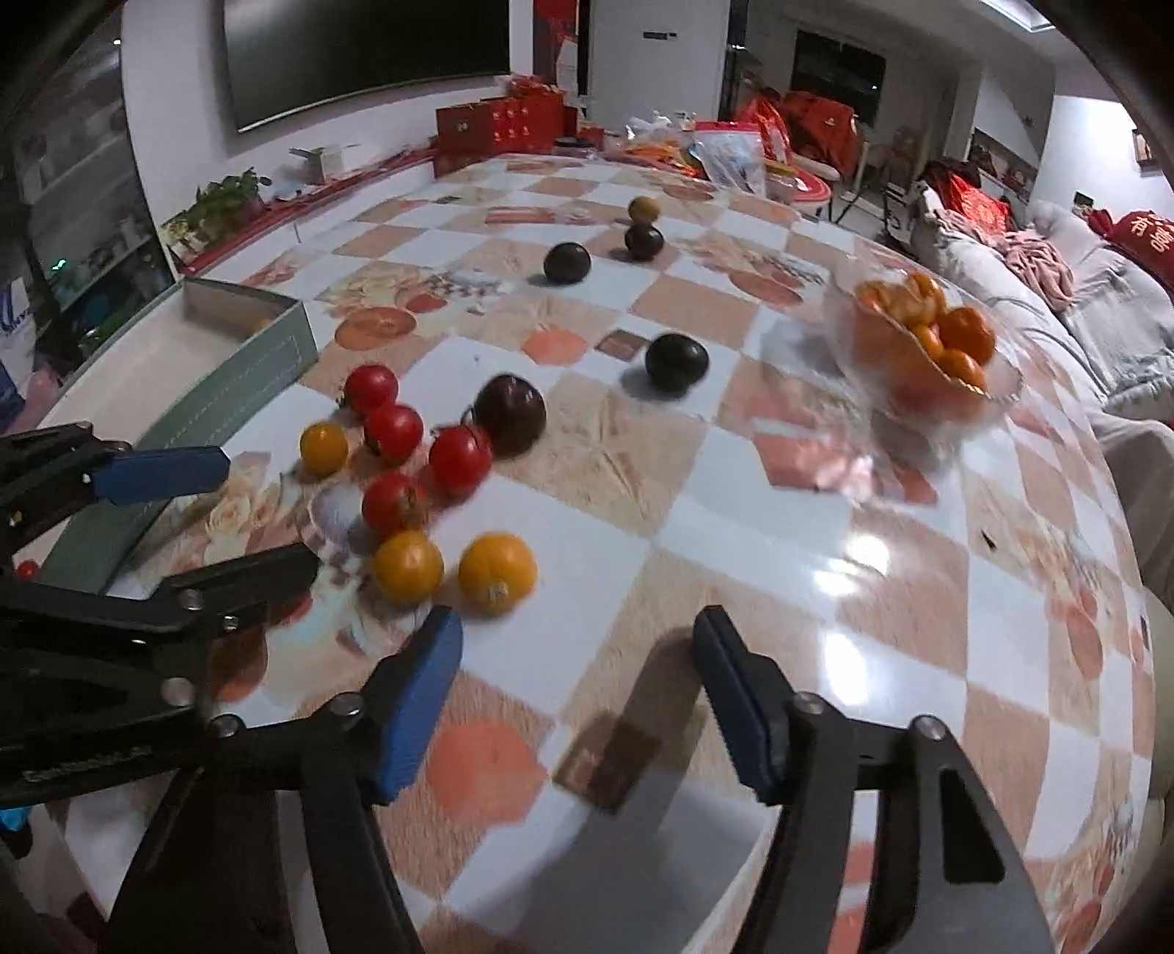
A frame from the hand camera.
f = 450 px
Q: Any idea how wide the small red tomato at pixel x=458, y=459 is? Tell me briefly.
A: roughly 0.8 inches
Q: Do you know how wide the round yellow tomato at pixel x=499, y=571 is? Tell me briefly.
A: About 0.9 inches, judging by the image.
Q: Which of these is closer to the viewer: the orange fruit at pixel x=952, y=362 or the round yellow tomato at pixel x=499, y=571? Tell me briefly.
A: The round yellow tomato, it seems.
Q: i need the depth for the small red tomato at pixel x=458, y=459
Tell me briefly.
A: Approximately 5.4 inches.
